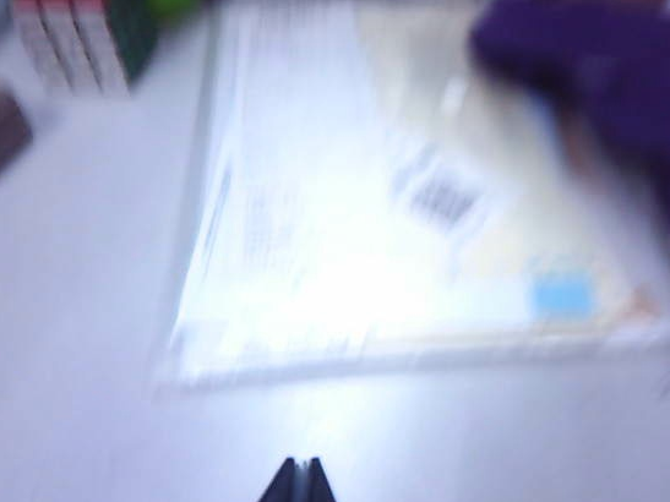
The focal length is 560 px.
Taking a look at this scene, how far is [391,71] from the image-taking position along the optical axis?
34.8 centimetres

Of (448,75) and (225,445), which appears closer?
(225,445)

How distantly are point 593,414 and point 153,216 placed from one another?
8.64 inches

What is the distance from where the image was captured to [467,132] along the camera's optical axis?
308 millimetres

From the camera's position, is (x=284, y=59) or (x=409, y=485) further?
(x=284, y=59)

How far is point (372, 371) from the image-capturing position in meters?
0.224

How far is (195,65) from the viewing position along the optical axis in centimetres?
37.3

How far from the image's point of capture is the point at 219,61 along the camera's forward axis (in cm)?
37.1

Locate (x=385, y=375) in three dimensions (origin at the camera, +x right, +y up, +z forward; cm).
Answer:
(2.0, -5.0, 22.2)

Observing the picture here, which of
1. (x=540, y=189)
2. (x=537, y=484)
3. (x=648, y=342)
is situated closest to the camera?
(x=537, y=484)

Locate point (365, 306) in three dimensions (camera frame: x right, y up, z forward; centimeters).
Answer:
(1.3, -2.4, 24.2)

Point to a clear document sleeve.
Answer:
(383, 206)

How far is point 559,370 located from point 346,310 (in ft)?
0.294

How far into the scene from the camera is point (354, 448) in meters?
0.205

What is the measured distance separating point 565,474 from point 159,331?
16.9 centimetres

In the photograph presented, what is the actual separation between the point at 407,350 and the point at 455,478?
5.2cm

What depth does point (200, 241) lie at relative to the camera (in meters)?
0.272

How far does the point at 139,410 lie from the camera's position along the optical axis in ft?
0.720
